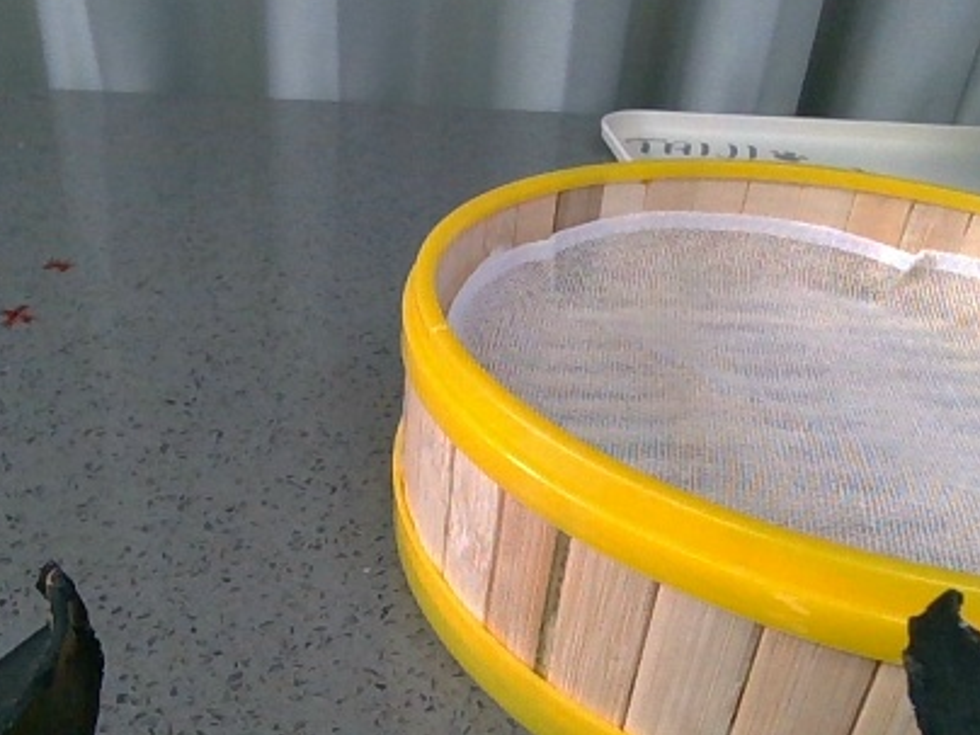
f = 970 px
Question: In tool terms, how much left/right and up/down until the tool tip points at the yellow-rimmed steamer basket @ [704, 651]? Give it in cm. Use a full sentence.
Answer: The gripper is lined up with the yellow-rimmed steamer basket once it moves 4.1 cm to the right and 4.3 cm down.

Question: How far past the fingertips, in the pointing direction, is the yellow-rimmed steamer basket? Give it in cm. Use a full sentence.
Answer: Looking down the gripper's axis, the fingertips are behind the yellow-rimmed steamer basket by 4.6 cm.

